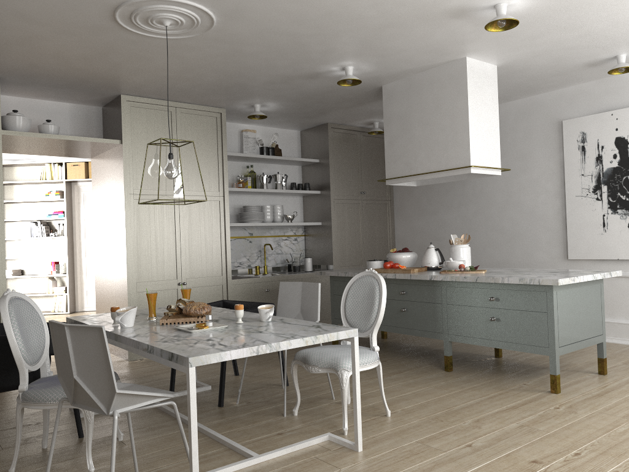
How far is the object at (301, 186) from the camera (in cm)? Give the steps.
Edges: (289, 185), (310, 186)
Actual size ≈ 24.1 cm
Apparent size = √((310 − 289)² + (186 − 185)²) = 21 px
Focal length ≈ 540 px
Distance from the camera = focal length × actual size ÷ apparent size = 540 × 24.1 ÷ 21 = 619.7 cm
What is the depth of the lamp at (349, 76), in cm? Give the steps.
Edges: (337, 82), (361, 82)
Actual size ≈ 19.5 cm
Apparent size = 361 − 337 = 24 px
Distance from the camera = focal length × actual size ÷ apparent size = 540 × 19.5 ÷ 24 = 438.8 cm
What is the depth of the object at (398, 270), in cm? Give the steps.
Edges: (376, 271), (427, 270)
Actual size ≈ 42.1 cm
Apparent size = √((427 − 376)² + (271 − 270)²) = 51 px
Distance from the camera = focal length × actual size ÷ apparent size = 540 × 42.1 ÷ 51 = 445.8 cm
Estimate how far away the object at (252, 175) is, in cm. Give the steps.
Edges: (251, 164), (253, 188)
Actual size ≈ 26.8 cm
Apparent size = √((253 − 251)² + (188 − 164)²) = 24 px
Distance from the camera = focal length × actual size ÷ apparent size = 540 × 26.8 ÷ 24 = 603.0 cm
